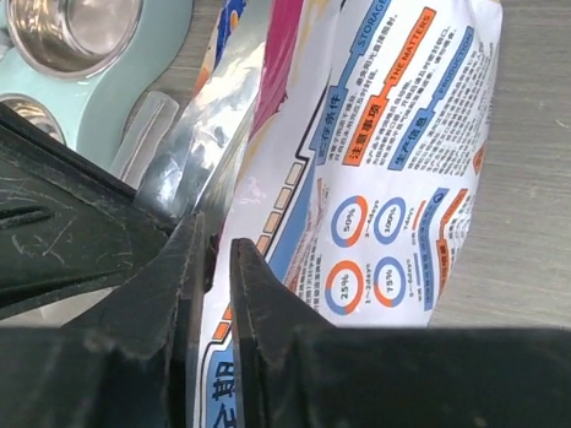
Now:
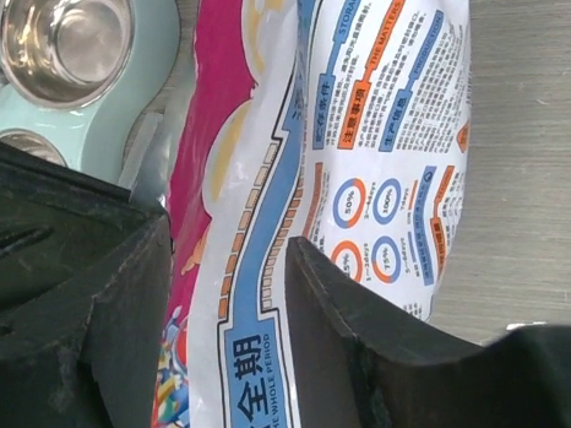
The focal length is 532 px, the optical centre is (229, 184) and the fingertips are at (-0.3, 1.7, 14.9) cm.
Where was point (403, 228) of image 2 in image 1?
[408, 249]
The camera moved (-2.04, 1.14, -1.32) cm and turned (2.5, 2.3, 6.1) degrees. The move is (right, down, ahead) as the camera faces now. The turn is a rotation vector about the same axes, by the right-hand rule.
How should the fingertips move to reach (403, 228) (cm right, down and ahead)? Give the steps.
Match in image 1: (408, 249)
Lens distortion: small
Without the rotation = (408, 249) rotated by (-2.5, -2.3, -6.1) degrees = (393, 253)
Shift in y = 253 - 228 = 25 px
Pixels from centre = 253 - 184 = 69 px
Depth = (focal length * move down - pixels from centre * move ahead) / shift = (532 * 1.14 - 69 * (-1.32)) / 25 = (606.48 - (-91.08)) / 25 = 697.56 / 25 = 27.9 cm
Right of the camera = (x - centre x) * depth / focal length = (403 - 229) * 27.9 / 532 = 9.1 cm
Down from the camera = (y - centre y) * depth / focal length = (228 - 184) * 27.9 / 532 = 2.3 cm
Offset = (right, down, depth) - fingertips = (9.1, 2.3, 27.9) - (-0.3, 1.7, 14.9) = (9.4, 0.6, 13.0) cm
Between the fingers? no
